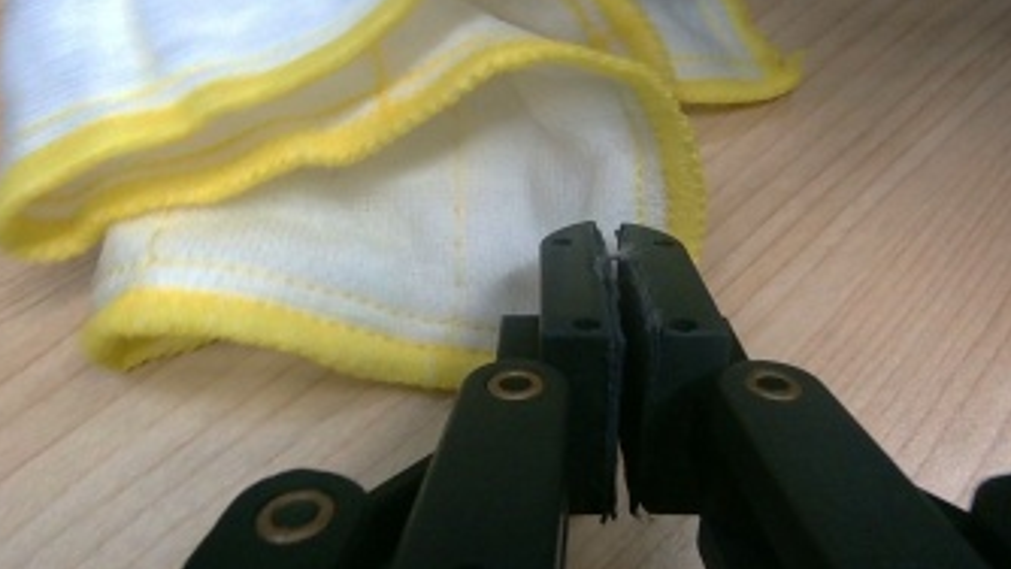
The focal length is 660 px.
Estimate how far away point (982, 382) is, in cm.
11.0
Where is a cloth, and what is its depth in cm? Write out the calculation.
Location: (346, 86)
Opposite edges: (4, 142), (691, 142)
Size in pixels = 691 - 4 = 687 px
True size ~ 9.8 cm
Distance from the camera = focal length * true size / size in pixels = 660 * 9.8 / 687 = 9.4 cm
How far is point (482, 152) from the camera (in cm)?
10.1
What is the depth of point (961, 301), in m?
0.12
